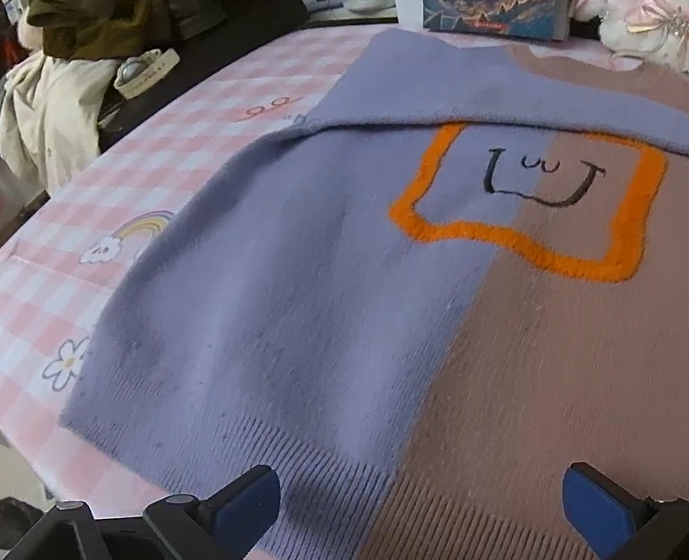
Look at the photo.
Prompt: How far from the camera would you say the sweater @ <421, 302> is?
Response: 0.204 m

Prompt: camera to the purple sleeve @ <529, 106> distance pls
Response: 0.302 m

Prompt: what is distance of the orange square @ <529, 201> to the camera
Response: 0.242 m

Prompt: Distance of the surface at <89, 262> from the lens?
Response: 0.319 m

Prompt: closest to cam between the surface at <78, 418> and the surface at <491, 388>?
Response: The surface at <491, 388>

Prompt: What's the z-distance of the surface at <465, 162> from the camera?
Response: 0.280 m

